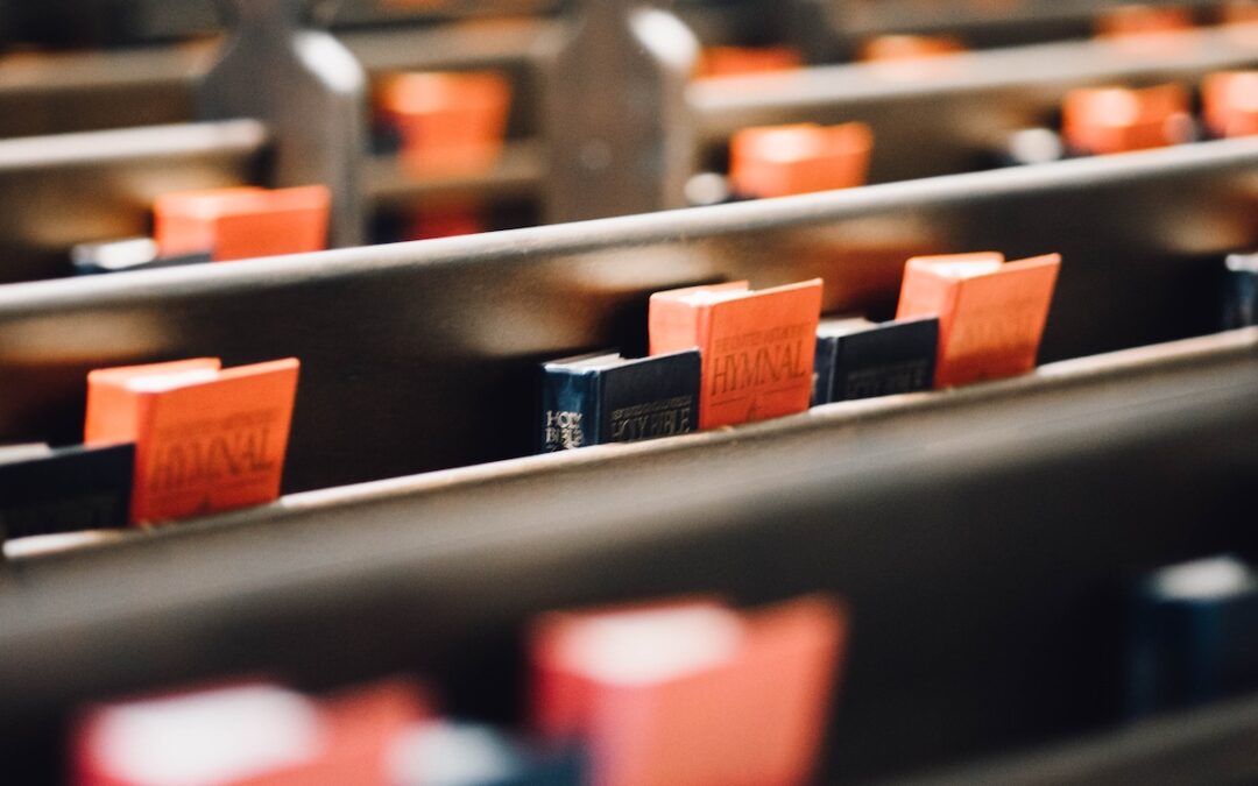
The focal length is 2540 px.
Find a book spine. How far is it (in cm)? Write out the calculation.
Location: (569, 410)
Edge pixels: (565, 450), (571, 372)
Apparent span = sqrt((571 - 565)**2 + (450 - 372)**2) = 78 px
True span ~ 7.0 cm
Depth = focal length * true span / apparent span = 2540 * 7.0 / 78 = 227.9 cm
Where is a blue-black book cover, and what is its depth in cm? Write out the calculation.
Location: (617, 398)
Edge pixels: (541, 410), (698, 387)
Apparent span = sqrt((698 - 541)**2 + (410 - 387)**2) = 159 px
True span ~ 14.2 cm
Depth = focal length * true span / apparent span = 2540 * 14.2 / 159 = 226.8 cm
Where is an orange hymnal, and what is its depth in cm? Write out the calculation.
Location: (197, 433)
Edge pixels: (85, 427), (287, 436)
Apparent span = sqrt((287 - 85)**2 + (436 - 427)**2) = 202 px
True span ~ 16.8 cm
Depth = focal length * true span / apparent span = 2540 * 16.8 / 202 = 211.2 cm
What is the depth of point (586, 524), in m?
1.52
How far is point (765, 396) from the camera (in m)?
2.35
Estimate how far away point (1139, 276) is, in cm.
272.7
